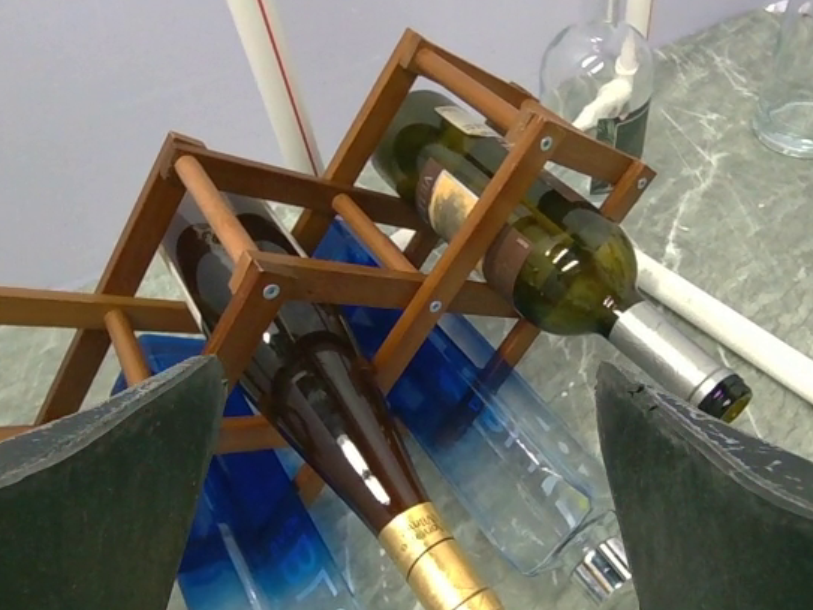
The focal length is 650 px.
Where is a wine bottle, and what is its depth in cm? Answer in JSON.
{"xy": [310, 385], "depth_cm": 32.9}
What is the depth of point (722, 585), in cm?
8.6
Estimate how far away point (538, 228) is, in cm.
35.2
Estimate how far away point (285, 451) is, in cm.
41.2
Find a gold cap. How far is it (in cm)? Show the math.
Location: (460, 601)
Edge pixels: (417, 598), (469, 565)
Apparent size = √((469 − 417)² + (598 − 565)²) = 62 px
Physical size ≈ 2.6 cm
Distance = focal length × physical size ÷ apparent size = 650 × 2.6 ÷ 62 = 27.3 cm
